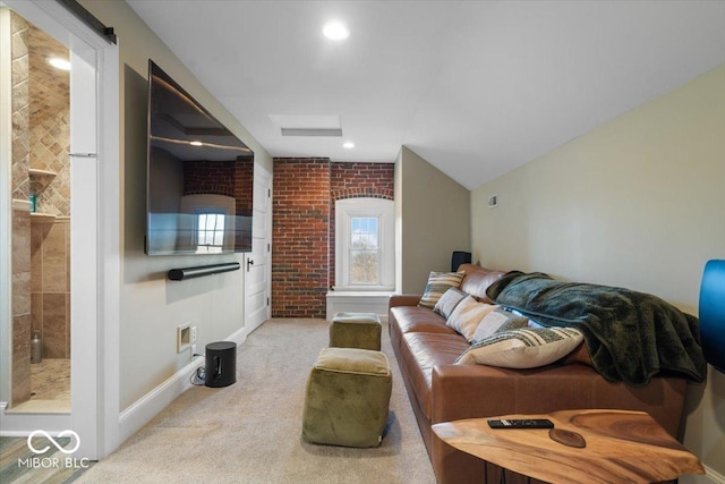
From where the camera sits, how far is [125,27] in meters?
1.99

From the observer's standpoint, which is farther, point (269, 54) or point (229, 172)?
point (229, 172)

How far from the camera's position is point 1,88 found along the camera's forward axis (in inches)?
81.6

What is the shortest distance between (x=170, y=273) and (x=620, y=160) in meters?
2.93

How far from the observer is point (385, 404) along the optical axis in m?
1.90

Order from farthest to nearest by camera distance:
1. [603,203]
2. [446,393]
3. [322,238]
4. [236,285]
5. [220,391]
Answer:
[322,238] > [236,285] > [220,391] > [603,203] > [446,393]

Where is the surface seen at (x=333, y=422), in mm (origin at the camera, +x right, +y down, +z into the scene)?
(-155, 969, 1891)

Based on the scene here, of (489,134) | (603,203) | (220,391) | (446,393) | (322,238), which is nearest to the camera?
(446,393)

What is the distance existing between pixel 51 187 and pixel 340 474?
3260 millimetres

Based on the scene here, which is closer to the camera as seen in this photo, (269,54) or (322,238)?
(269,54)

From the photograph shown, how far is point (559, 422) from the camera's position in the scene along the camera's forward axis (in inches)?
49.2

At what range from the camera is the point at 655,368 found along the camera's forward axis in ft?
4.82

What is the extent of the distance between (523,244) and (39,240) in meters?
4.27

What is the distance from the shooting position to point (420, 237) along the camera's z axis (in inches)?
178

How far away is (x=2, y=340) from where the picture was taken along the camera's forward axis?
208 cm

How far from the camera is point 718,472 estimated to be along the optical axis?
1458mm

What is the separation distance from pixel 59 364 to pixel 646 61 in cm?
444

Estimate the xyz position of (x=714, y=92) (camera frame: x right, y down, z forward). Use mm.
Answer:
(1494, -635, 1493)

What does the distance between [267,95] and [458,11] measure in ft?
6.01

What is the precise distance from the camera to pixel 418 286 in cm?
453

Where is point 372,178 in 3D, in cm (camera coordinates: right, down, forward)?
(15, -100, 556)

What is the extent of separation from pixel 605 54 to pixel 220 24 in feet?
7.09
